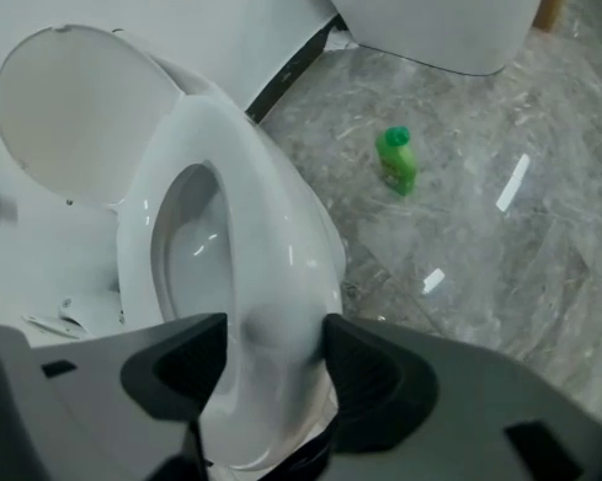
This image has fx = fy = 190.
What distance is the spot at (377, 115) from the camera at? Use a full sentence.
In this image, the depth of the spot at (377, 115) is roughly 50.4cm.
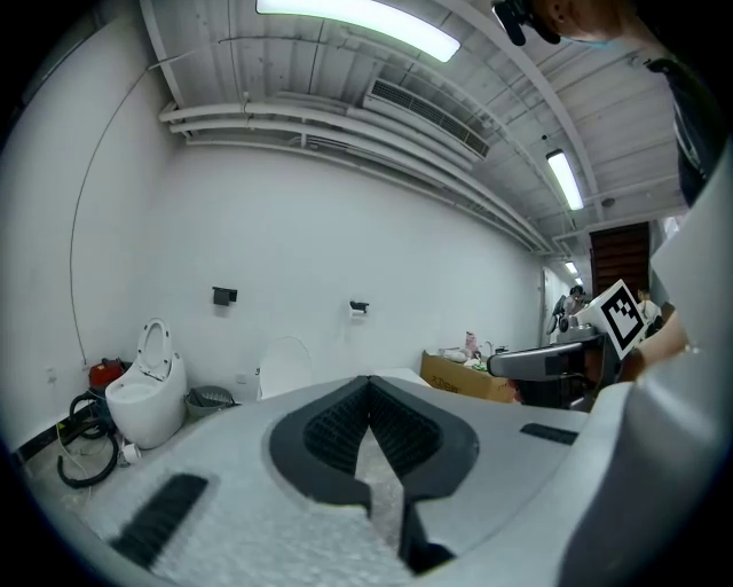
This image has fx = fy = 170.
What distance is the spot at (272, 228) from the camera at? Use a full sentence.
In this image, the depth of the spot at (272, 228) is roughly 138.2cm.
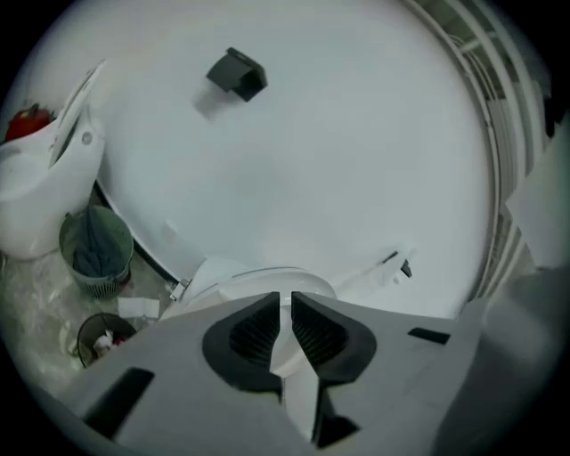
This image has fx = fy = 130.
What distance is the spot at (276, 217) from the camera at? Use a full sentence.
In this image, the depth of the spot at (276, 217) is roughly 54.0cm.
